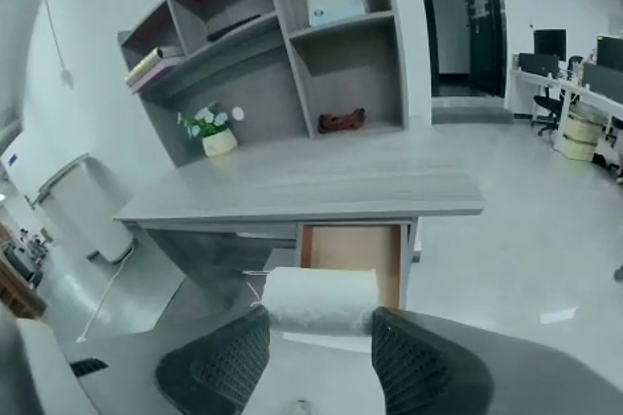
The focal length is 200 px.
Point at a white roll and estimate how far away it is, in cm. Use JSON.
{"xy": [318, 296], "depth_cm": 9.0}
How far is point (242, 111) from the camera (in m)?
0.59
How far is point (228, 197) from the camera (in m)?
0.35
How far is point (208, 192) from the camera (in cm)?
39.9
